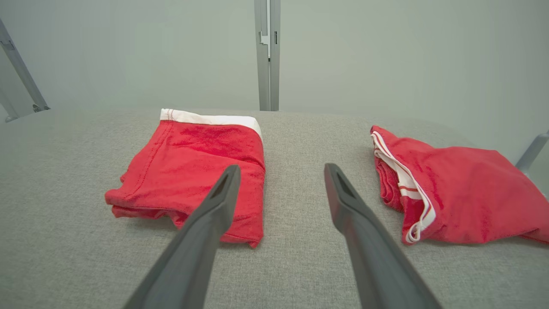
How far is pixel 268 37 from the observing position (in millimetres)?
589

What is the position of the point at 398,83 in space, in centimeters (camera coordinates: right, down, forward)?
(37.4, -20.9, 61.8)

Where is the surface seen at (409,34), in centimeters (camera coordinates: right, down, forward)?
(36.3, -31.8, 54.5)

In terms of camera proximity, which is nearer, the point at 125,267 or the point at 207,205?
the point at 207,205

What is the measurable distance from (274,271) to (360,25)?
623 mm

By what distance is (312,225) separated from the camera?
0.221 meters

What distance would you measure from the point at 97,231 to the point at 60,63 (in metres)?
0.839

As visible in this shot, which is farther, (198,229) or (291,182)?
(291,182)

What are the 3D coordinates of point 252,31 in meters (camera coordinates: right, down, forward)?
(-0.057, -0.344, 0.584)

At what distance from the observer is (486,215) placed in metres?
0.210

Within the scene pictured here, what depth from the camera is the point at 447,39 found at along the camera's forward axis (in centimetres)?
53.7

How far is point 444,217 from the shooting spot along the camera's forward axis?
0.640ft

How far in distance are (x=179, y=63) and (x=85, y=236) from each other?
1.922ft

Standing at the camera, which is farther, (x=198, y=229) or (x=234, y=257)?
(x=234, y=257)

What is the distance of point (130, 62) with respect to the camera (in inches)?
26.44

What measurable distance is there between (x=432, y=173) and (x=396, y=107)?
489mm

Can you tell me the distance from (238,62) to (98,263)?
0.584m

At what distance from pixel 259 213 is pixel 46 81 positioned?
41.22 inches

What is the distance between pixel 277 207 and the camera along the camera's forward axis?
0.238m

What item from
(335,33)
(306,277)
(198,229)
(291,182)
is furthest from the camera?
(335,33)

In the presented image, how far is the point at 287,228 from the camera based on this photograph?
0.218 m

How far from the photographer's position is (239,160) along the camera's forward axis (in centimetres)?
24.7

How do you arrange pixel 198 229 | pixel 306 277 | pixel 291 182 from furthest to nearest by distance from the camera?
pixel 291 182 → pixel 306 277 → pixel 198 229
